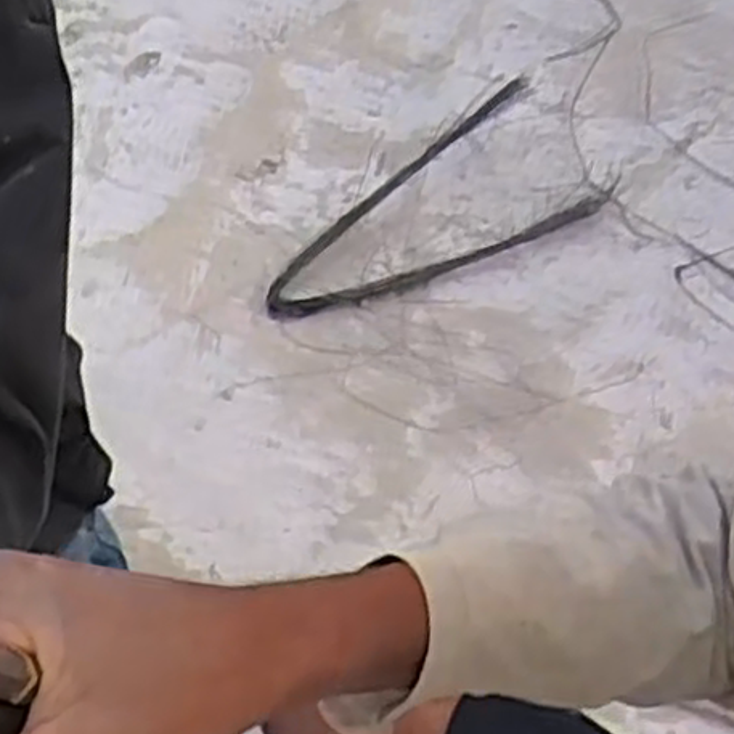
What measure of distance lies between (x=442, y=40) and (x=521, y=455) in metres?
0.786

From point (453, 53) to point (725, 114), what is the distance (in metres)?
0.403

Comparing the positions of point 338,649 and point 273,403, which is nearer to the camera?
point 338,649

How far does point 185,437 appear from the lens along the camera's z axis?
120.9cm

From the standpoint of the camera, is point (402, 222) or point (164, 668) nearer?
point (164, 668)

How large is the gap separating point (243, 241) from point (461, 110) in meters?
0.360

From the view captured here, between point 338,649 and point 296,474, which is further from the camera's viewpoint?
point 296,474

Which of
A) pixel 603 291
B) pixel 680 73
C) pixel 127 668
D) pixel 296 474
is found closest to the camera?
pixel 127 668

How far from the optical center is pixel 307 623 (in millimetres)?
356

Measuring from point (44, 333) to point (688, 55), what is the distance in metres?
1.363

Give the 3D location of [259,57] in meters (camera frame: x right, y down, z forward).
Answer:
(-0.160, -0.462, 1.683)

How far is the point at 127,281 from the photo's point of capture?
1385 millimetres

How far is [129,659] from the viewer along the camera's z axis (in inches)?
12.53

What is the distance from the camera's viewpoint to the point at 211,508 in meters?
1.163

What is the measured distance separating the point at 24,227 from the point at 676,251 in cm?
102.4

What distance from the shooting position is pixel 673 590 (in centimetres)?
45.4

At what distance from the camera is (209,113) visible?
1.568 m

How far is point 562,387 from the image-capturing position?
123.5 cm

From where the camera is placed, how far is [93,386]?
125.5cm

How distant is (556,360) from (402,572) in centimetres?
89.6

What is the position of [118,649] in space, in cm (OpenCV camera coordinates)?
(-7.0, 7.9, 31.7)

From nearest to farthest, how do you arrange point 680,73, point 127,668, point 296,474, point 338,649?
point 127,668 < point 338,649 < point 296,474 < point 680,73

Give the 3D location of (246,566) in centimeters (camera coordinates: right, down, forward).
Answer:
(-12.1, 19.9, 113.6)
